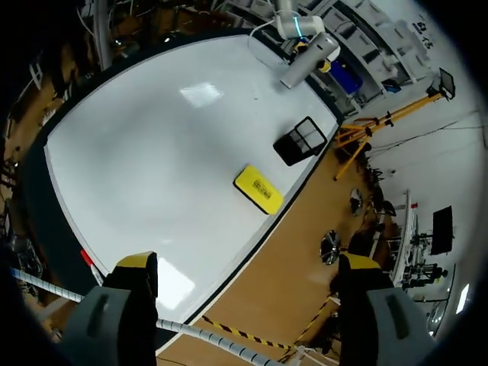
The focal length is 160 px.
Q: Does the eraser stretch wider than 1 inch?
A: Yes.
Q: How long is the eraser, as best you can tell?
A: 4.5 inches.
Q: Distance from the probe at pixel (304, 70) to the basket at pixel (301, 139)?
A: 7.1 inches.
